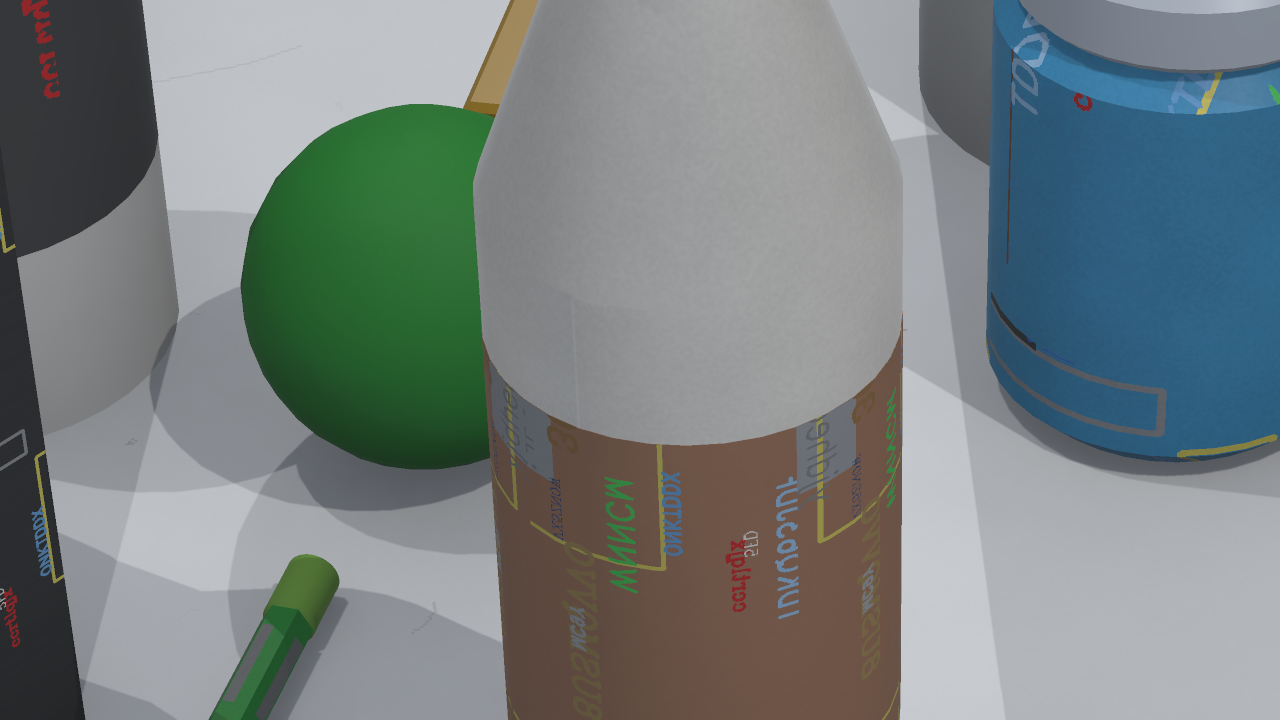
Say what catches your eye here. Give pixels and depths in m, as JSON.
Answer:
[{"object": "ball", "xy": [376, 287], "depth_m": 0.729}]

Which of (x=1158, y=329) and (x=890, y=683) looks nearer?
(x=890, y=683)

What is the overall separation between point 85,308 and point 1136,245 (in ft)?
0.62

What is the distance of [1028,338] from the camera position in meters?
0.76

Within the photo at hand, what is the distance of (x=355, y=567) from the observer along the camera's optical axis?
2.462 ft

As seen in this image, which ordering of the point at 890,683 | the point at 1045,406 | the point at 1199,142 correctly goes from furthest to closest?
the point at 1045,406, the point at 1199,142, the point at 890,683

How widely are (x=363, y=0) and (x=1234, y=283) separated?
0.23m

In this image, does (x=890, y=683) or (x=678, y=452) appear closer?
(x=678, y=452)

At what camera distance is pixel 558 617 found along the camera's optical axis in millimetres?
619

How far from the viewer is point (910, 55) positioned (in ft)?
2.86

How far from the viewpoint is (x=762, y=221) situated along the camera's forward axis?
574 millimetres

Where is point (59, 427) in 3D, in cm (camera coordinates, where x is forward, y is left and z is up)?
(78.4, 10.6, -1.2)

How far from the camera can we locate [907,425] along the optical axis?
77.7 centimetres

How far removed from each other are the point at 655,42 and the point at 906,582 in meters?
0.20

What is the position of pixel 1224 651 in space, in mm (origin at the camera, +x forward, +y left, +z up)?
(726, -99, -49)

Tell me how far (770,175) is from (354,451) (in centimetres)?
19.6

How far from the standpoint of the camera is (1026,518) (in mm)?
755

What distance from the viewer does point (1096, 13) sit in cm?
71.2
